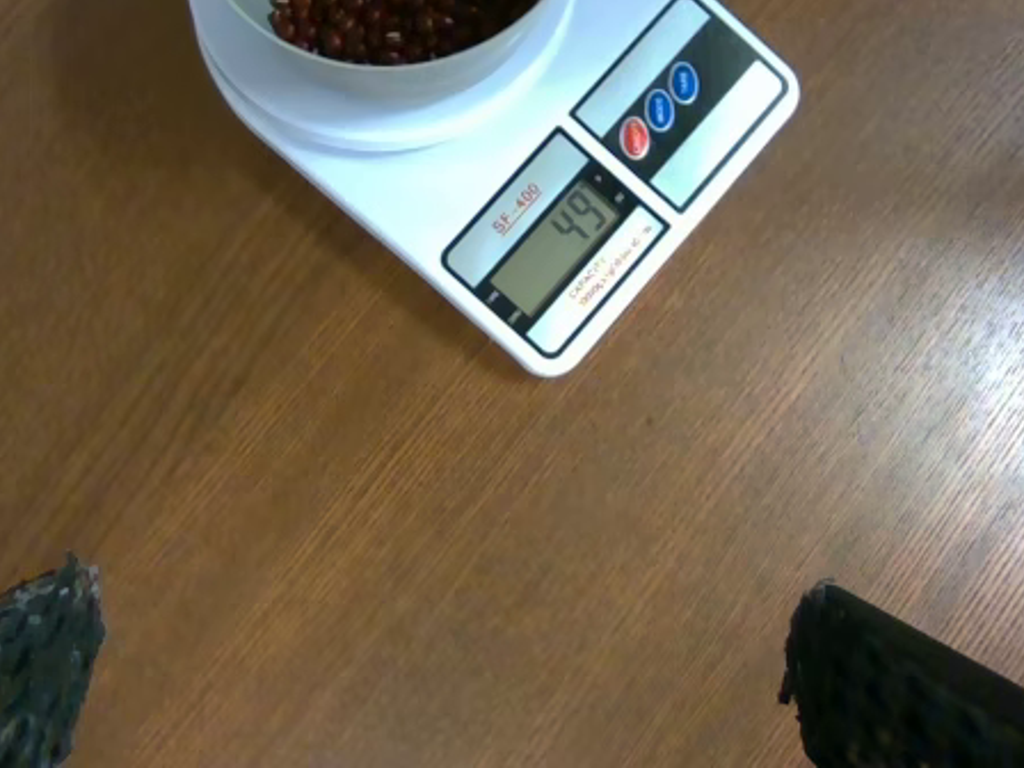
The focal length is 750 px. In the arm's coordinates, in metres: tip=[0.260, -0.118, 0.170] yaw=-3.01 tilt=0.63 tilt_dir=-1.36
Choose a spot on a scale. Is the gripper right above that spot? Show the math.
Scale: pixel (538, 184)
Where the gripper would land: (479, 532)
Offset right in the image ≈ 0.023 m
Offset up in the image ≈ 0.127 m
Image right, in the arm's axes = (cos(yaw), sin(yaw)) = (cos(-3.01), sin(-3.01)) = (-0.991, -0.131)
Image up, in the arm's axes = (-sin(yaw), cos(yaw)) = (0.131, -0.991)
Move = offset right × image right + offset up × image up = 0.023 × (-0.991, -0.131) + 0.127 × (0.131, -0.991) = (-0.006, -0.129) m
New position = tip + move = (0.260, -0.118) + (-0.006, -0.129) = (0.254, -0.247) m
Distance to move = √((-0.006)² + (-0.129)²) = 0.129 m
Lined up (within 0.02 m)? 0.129 ≥ 0.02, so no
